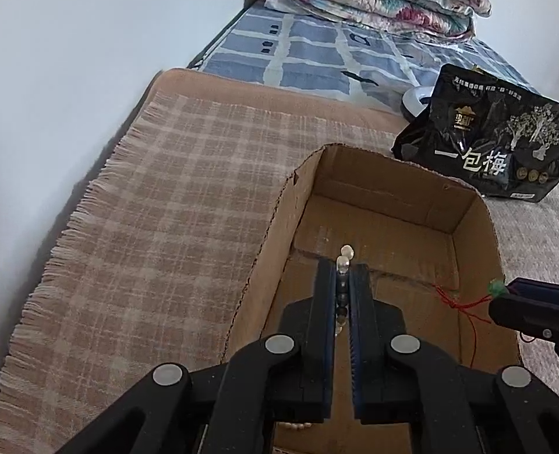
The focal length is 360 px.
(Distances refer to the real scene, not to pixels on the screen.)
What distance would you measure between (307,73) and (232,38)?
24.1cm

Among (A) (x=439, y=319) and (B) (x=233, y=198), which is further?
(B) (x=233, y=198)

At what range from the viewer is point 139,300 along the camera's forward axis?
0.822ft

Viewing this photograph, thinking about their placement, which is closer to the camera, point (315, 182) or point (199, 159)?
point (315, 182)

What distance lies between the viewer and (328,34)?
83.6cm

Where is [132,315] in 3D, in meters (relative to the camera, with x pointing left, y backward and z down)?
(0.108, -0.241, 0.065)

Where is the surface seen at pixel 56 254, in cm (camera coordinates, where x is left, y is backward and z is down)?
(18.8, -25.9, 2.9)

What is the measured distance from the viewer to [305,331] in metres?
0.091

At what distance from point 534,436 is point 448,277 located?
27.3cm

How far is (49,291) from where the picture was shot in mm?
235

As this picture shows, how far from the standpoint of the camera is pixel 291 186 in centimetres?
27.9

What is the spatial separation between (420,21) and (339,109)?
72.1 centimetres

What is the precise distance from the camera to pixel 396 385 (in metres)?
0.073

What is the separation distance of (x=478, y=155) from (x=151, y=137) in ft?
1.240

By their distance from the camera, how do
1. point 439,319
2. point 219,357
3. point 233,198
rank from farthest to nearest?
point 233,198, point 439,319, point 219,357

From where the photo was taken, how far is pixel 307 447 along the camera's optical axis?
0.631 ft

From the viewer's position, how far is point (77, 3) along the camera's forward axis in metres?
0.229

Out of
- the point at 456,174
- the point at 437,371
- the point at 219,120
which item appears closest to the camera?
the point at 437,371

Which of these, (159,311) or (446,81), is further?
(446,81)

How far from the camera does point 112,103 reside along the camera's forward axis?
0.363 metres

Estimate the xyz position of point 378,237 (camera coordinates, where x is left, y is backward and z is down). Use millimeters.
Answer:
(-90, -323, 10)

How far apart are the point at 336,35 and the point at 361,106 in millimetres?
431

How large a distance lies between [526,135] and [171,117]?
44.1cm
